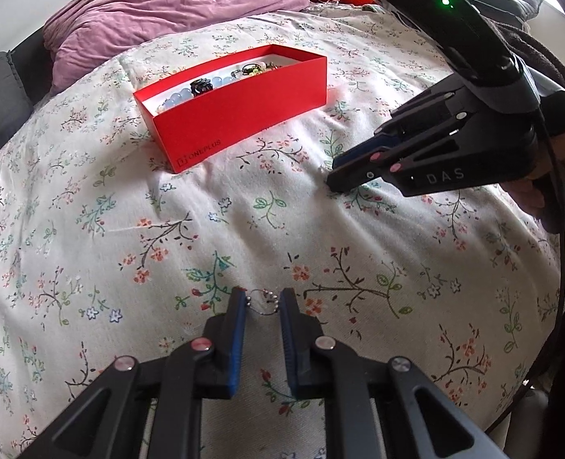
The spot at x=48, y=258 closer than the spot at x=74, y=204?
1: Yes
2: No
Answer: 1: Yes
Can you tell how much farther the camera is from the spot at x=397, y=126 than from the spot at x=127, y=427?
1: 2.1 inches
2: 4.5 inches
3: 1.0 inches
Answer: 2: 4.5 inches
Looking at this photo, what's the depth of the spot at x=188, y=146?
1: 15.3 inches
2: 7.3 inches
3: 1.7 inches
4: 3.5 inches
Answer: 2: 7.3 inches
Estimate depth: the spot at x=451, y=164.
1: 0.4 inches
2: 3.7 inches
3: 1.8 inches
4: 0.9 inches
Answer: 2: 3.7 inches
